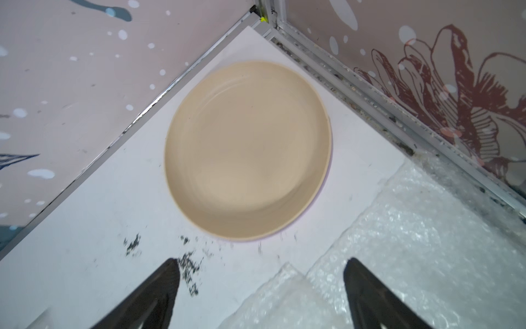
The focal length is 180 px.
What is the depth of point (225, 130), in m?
0.237
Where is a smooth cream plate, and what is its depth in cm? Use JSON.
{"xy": [247, 150], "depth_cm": 22.4}
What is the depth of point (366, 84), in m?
0.289
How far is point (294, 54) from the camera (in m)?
0.300
